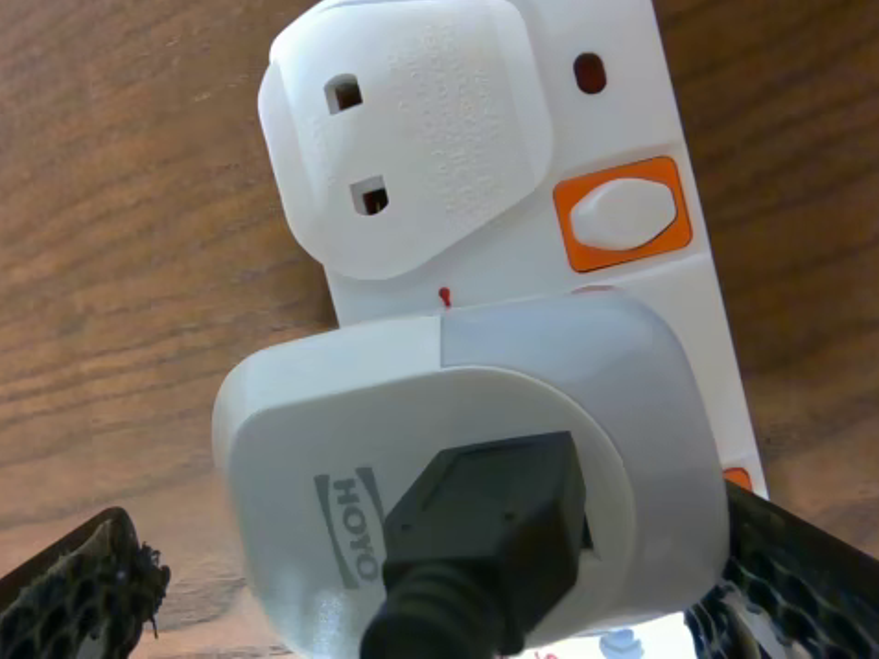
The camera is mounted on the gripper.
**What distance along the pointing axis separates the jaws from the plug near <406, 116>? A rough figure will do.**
0.03 m

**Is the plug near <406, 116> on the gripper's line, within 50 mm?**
no

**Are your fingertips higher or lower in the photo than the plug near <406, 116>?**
lower

